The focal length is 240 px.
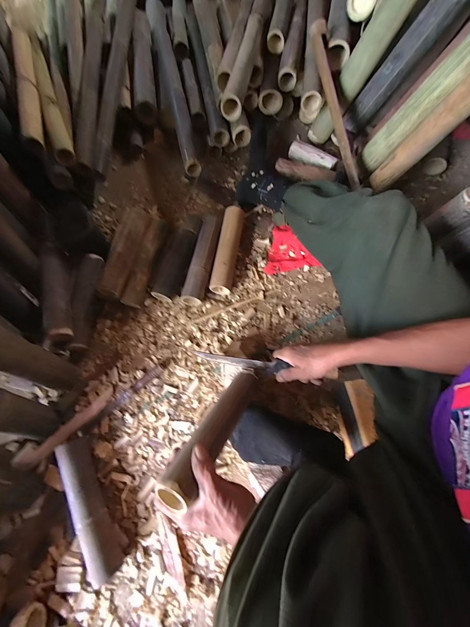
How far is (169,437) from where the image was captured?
568 millimetres

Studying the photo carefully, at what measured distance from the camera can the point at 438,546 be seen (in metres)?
0.189

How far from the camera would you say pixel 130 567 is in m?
0.488

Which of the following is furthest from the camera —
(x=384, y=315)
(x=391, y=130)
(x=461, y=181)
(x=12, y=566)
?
(x=461, y=181)

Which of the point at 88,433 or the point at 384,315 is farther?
the point at 88,433

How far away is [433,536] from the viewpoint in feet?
0.640

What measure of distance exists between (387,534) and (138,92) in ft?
3.931

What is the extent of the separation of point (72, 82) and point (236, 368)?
3.439ft

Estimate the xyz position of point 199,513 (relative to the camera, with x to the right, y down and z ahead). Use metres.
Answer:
(-0.048, 0.270, 0.330)

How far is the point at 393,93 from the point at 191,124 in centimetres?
58.9

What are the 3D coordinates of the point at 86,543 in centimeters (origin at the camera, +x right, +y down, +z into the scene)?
(-28.3, 43.7, 46.5)

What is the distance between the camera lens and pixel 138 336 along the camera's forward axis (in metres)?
0.655

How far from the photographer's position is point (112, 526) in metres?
0.503

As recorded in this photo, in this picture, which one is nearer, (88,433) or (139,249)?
(88,433)

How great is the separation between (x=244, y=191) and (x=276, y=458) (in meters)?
0.704

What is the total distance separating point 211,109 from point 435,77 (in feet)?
1.868

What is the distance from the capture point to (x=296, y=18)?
2.590 feet

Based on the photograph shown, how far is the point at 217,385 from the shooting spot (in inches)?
23.61

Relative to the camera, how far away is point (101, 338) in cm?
65.8

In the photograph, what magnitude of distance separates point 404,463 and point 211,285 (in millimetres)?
504

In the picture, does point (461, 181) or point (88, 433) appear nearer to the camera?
point (88, 433)

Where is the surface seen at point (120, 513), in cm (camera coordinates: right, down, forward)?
(-24.6, 42.7, 52.2)

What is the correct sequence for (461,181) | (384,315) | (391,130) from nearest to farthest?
(384,315), (391,130), (461,181)
